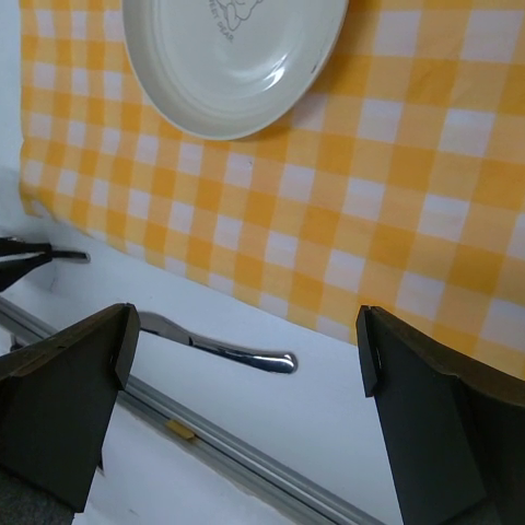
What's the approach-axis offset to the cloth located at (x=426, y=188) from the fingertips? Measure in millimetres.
Approx. 122 millimetres

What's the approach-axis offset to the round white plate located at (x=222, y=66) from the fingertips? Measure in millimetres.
Approx. 241 millimetres

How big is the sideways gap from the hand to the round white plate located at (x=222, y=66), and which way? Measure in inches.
Left: 1.0 inches

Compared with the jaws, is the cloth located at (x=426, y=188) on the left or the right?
Right

